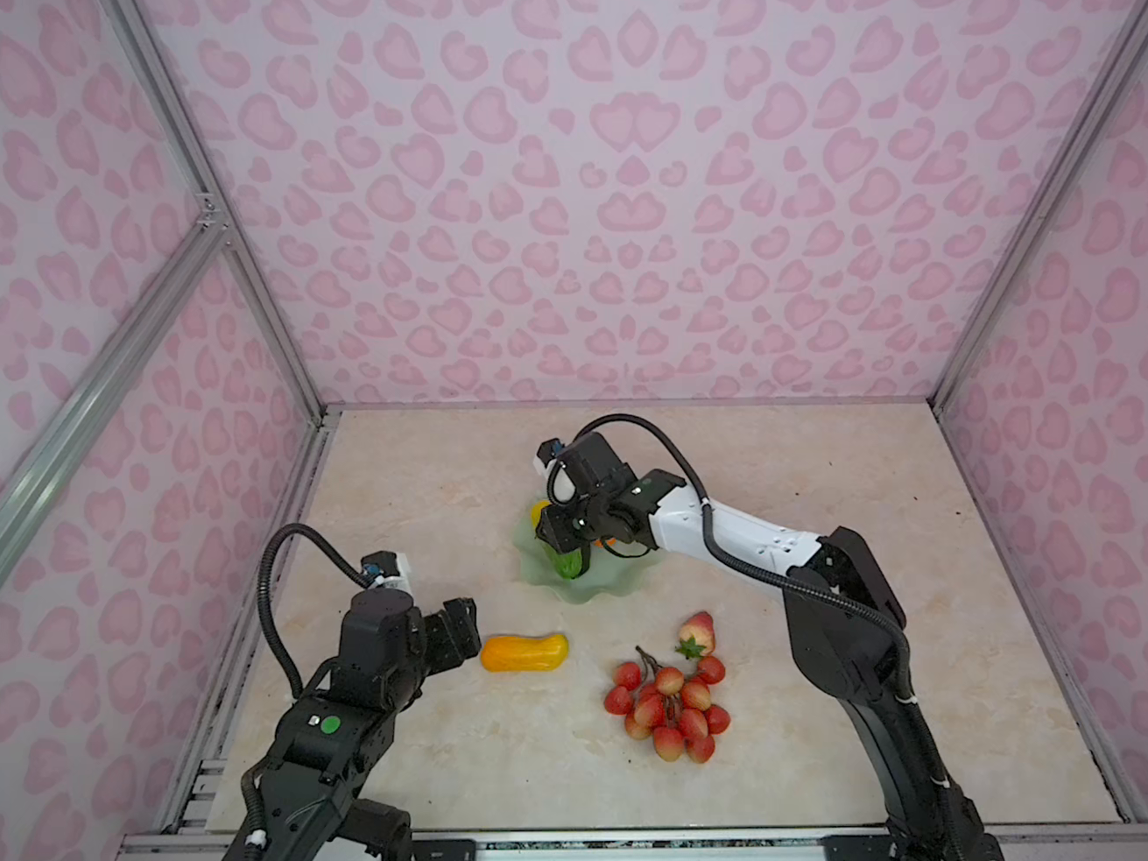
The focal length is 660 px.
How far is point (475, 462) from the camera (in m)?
1.154
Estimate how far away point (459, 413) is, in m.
1.234
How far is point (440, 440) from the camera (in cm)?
119.8
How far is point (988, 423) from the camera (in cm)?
114.6
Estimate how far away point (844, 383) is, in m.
1.245
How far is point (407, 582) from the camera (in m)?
0.721
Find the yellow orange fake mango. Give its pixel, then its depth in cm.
(545, 652), 88.8 cm
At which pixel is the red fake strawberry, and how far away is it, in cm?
(696, 634), 89.0 cm
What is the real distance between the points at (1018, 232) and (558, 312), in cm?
72.5
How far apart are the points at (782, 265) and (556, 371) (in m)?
0.431
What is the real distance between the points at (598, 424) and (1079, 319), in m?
0.707
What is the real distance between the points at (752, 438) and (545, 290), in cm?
45.1
